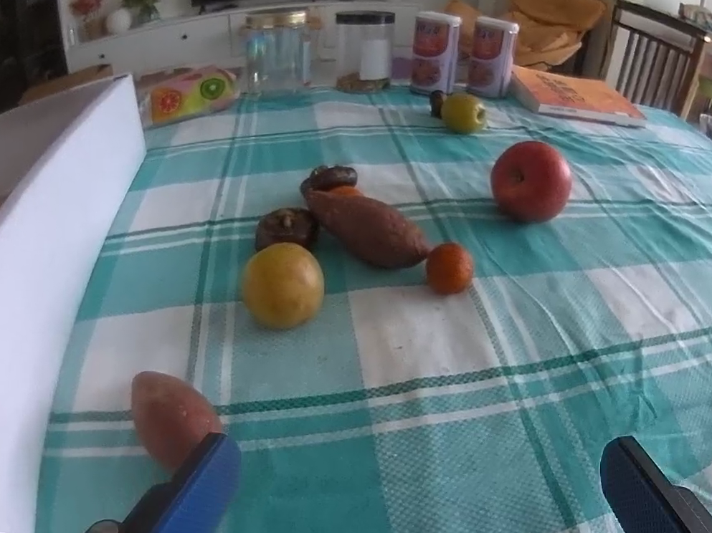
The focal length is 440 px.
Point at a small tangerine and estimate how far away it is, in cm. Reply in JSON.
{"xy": [449, 268], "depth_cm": 27.3}
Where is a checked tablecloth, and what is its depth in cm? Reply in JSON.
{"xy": [494, 355], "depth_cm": 25.3}
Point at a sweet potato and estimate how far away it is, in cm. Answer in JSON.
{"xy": [168, 418], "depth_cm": 16.7}
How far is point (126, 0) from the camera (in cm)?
180.6
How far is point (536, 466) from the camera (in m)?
0.205
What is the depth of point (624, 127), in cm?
59.0
